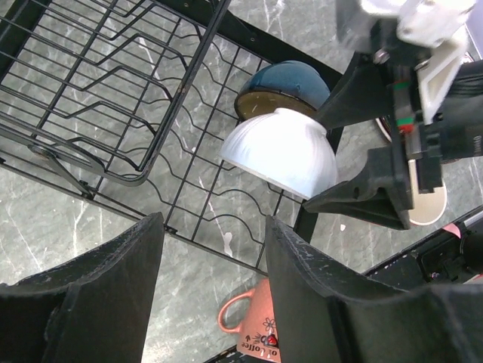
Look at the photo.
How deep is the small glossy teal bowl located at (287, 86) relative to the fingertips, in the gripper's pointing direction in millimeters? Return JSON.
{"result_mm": 218}
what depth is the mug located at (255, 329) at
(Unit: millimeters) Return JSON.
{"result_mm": 370}
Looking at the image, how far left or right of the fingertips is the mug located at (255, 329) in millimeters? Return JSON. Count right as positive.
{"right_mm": 38}
